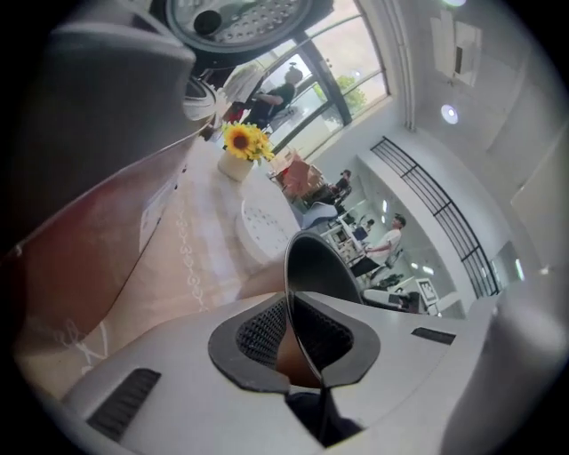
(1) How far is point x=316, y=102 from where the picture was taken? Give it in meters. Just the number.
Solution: 2.57
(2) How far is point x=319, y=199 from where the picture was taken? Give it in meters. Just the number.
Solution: 3.82
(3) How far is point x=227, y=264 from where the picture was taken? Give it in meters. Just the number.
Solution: 0.22
